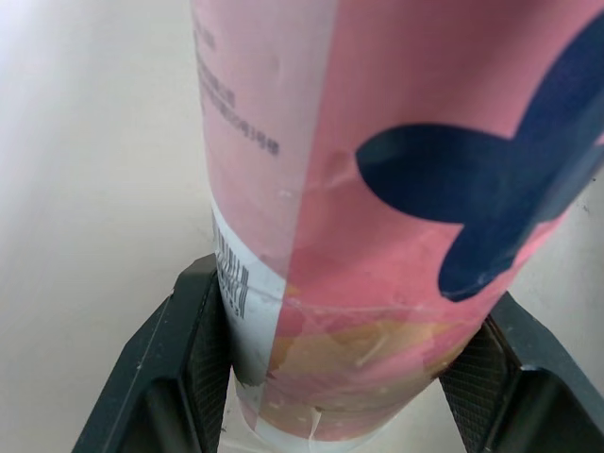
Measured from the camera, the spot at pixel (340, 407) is 67 millimetres away.
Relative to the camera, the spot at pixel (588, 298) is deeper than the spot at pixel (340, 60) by 81 millimetres.
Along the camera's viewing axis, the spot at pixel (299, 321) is 56 millimetres out.
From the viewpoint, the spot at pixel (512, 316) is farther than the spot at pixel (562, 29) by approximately 28 millimetres.
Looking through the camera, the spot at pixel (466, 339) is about 66 millimetres away.
